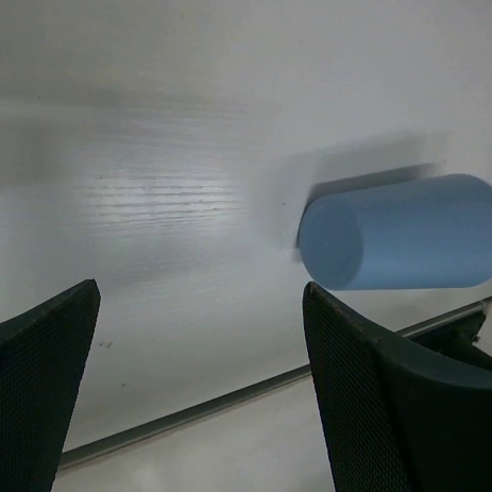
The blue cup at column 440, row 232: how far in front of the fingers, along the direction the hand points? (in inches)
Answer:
3.4 inches
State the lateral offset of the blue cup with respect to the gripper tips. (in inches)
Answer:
right: 5.7 inches
